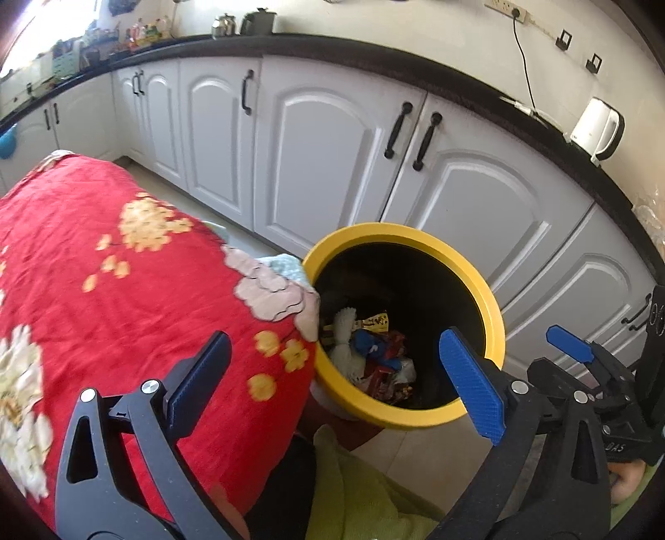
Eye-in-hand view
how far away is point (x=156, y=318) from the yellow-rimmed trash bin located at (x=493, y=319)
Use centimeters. 36.9 cm
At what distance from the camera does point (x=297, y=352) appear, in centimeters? 17.6 cm
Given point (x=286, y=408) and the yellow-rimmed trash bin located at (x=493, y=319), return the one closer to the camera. Point (x=286, y=408)
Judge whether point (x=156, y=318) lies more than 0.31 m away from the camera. No
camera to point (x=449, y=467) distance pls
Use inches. 20.1 in
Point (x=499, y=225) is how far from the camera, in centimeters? 44.3 cm
